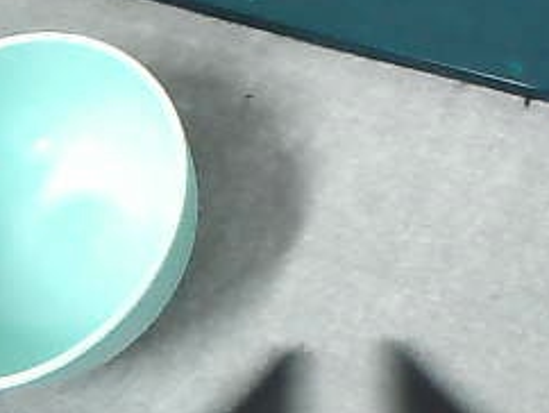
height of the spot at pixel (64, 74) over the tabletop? 0.034 m
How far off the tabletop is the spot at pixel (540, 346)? 0.000 m
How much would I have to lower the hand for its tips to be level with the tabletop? 0.205 m
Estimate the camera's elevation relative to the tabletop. 0.326 m
